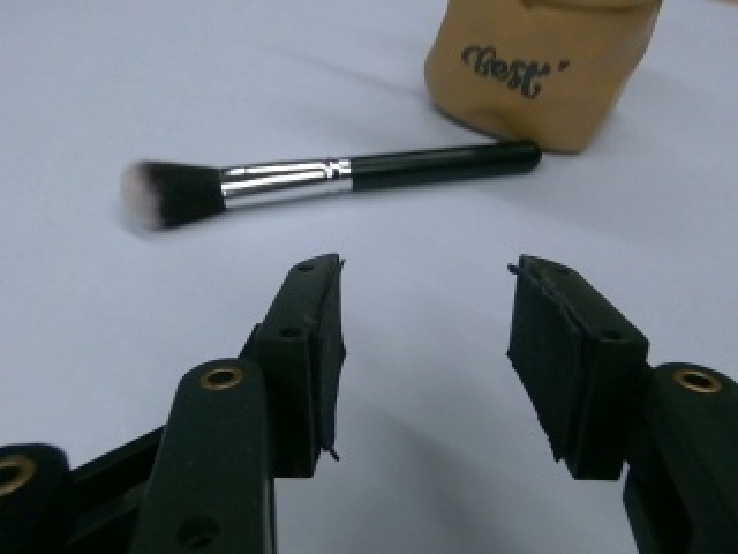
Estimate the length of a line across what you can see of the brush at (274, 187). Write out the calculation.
Actual size ≈ 12.9 cm
Endpoints: (125, 196), (487, 176)
Size in the image = √((487 - 125)² + (196 - 176)²) = 363 px
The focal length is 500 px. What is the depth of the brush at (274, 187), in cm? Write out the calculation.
Distance from the camera = focal length × actual size / size in the image = 500 × 12.9 / 363 = 17.8 cm
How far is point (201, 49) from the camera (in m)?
0.26
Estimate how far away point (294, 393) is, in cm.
7.3
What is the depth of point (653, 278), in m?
0.17
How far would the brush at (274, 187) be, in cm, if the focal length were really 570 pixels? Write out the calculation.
Distance from the camera = focal length × actual size / size in the image = 570 × 12.9 / 363 = 20.3 cm
